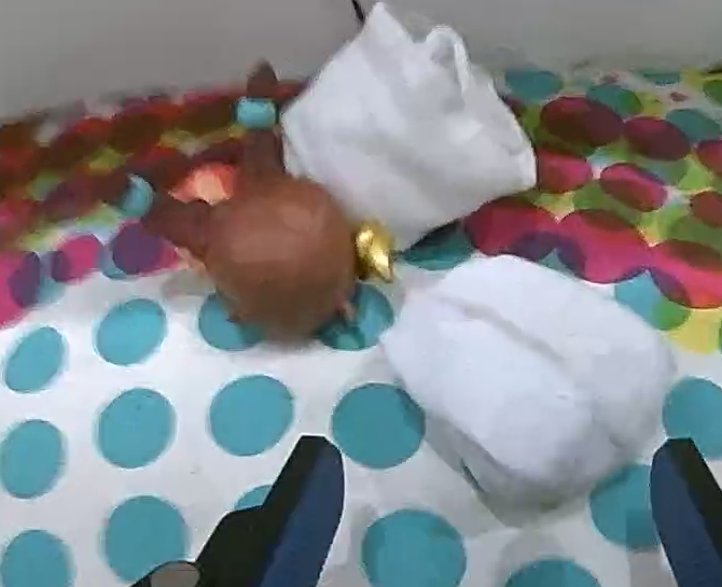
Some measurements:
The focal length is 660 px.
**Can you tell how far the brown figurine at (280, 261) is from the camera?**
0.168 meters.

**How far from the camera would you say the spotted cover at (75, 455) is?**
0.172 meters.

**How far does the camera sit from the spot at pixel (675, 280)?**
0.192 meters.

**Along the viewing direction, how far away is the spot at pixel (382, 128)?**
0.172 meters.

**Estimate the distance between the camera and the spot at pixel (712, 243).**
0.200 meters.

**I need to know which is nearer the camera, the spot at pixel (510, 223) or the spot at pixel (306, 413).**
The spot at pixel (306, 413).

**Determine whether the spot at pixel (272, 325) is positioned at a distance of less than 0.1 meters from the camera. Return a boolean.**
False

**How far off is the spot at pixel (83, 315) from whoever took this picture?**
0.202 meters.

